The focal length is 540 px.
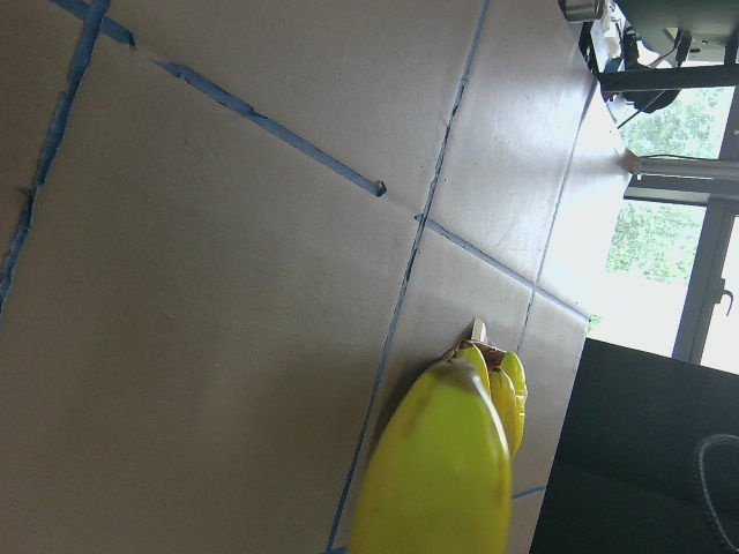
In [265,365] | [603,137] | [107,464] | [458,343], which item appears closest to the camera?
[107,464]

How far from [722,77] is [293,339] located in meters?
1.01

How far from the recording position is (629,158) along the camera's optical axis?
4.185ft

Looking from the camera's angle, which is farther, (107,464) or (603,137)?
(603,137)

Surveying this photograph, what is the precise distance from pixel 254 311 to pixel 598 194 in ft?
3.02

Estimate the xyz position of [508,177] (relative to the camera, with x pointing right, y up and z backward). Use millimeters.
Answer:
(202, 150, -784)

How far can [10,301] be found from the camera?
308 millimetres

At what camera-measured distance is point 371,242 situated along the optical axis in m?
0.56

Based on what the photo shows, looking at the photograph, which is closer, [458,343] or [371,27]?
[371,27]

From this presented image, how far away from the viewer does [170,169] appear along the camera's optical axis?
371 millimetres

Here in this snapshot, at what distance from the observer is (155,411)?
396mm

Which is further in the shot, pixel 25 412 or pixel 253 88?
pixel 253 88

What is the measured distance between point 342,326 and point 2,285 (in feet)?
1.01

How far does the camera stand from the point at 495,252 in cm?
79.7

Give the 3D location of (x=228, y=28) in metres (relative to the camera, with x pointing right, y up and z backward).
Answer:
(-0.102, 0.180, -0.384)

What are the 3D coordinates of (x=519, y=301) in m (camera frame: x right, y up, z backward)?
(0.251, -0.037, -0.905)

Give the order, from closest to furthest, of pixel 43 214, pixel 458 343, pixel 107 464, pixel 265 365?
pixel 43 214
pixel 107 464
pixel 265 365
pixel 458 343

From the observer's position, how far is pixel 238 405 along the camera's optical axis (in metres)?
0.46

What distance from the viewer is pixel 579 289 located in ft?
3.77

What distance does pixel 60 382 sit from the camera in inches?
13.34

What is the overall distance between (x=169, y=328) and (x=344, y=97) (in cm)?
25.6

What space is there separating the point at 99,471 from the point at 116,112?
242mm

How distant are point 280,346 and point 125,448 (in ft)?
0.49
